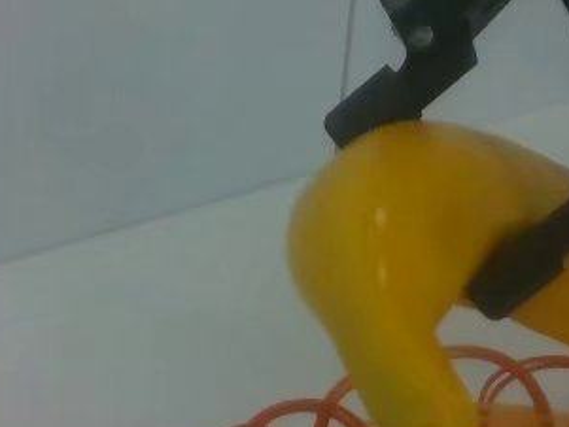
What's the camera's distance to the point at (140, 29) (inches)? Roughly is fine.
21 in.

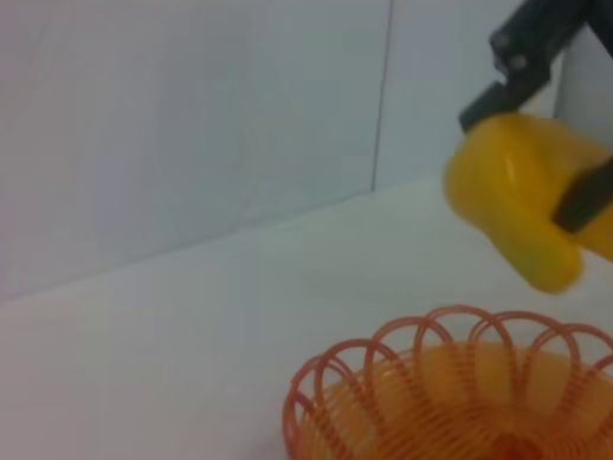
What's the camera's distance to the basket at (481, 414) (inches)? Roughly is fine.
13 in.

